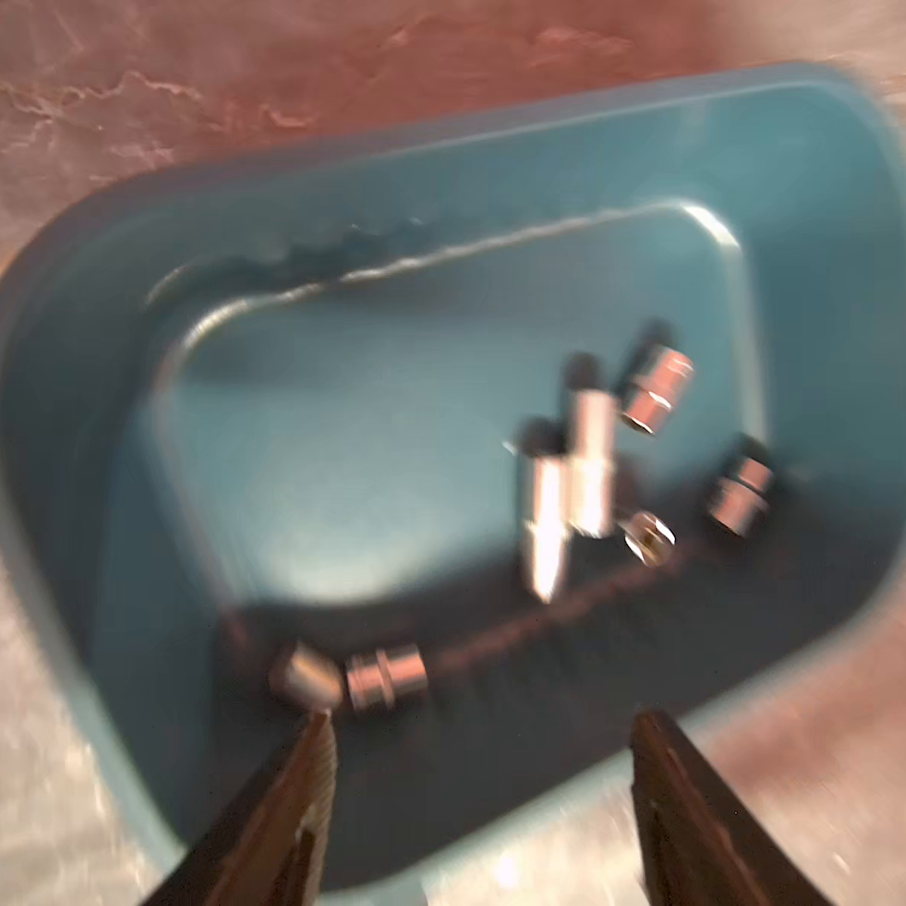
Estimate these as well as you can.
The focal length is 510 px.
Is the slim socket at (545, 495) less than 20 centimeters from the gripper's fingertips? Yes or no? yes
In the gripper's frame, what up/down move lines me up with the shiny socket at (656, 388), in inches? up 0.9 inches
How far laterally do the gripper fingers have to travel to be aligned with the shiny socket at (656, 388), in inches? right 2.5 inches
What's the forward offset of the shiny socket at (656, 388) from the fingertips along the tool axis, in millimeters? 115 millimeters
